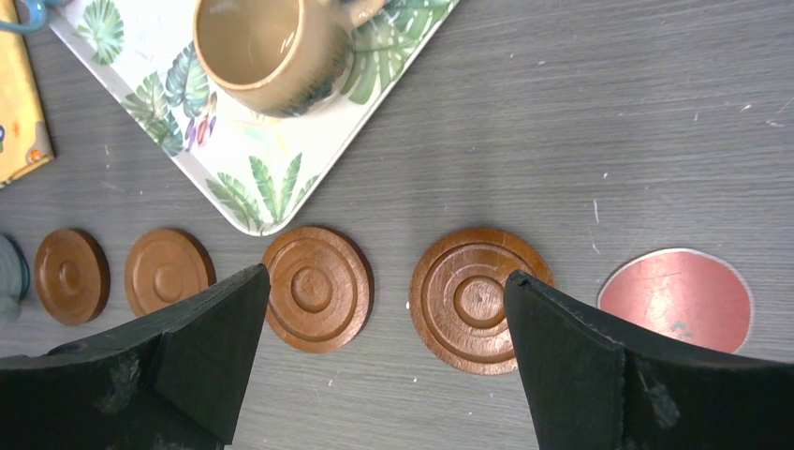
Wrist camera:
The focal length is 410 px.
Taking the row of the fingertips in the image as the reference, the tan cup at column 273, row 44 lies above it.
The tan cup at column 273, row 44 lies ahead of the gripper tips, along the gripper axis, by 23.7 centimetres.
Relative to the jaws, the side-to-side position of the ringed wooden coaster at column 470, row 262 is 6.2 centimetres to the right.
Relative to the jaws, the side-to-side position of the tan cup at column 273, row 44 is 9.0 centimetres to the left.
